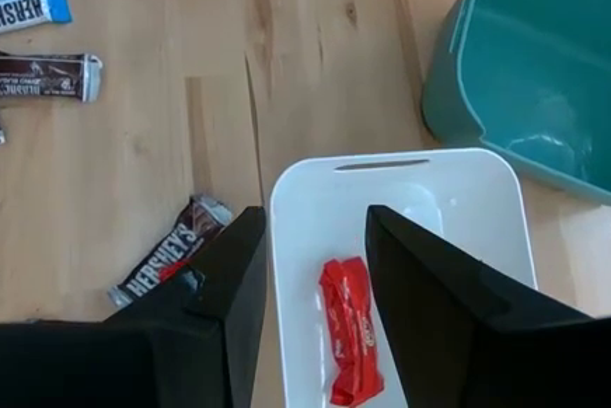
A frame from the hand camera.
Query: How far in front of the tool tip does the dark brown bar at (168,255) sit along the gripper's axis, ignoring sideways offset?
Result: about 14.6cm
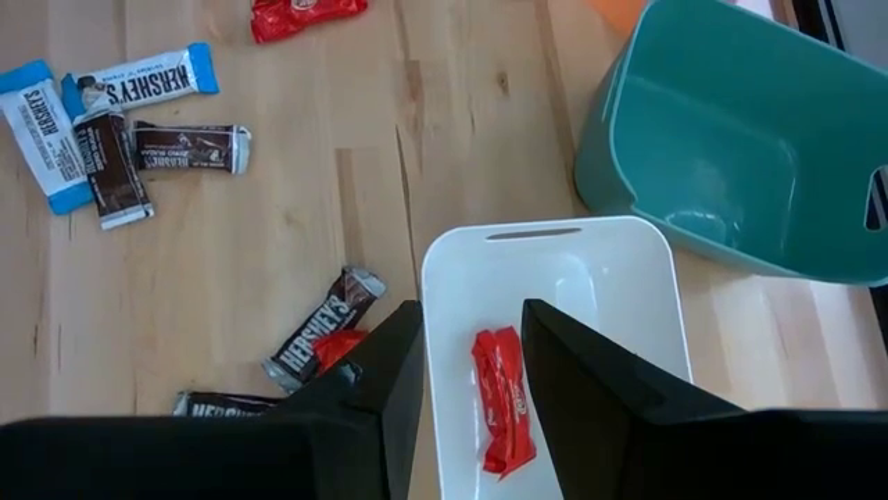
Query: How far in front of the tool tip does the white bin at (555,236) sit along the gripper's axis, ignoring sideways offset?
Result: about 15.5cm
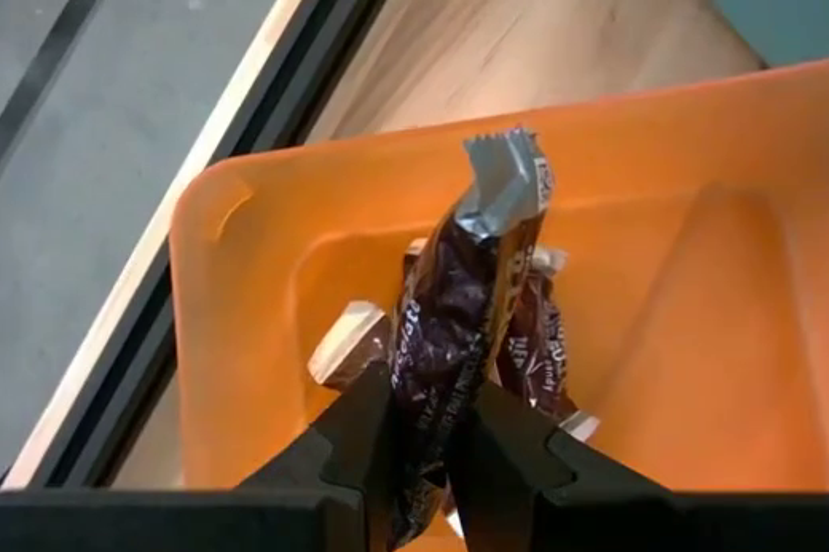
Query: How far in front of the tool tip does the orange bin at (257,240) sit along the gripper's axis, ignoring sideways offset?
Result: about 6.7cm
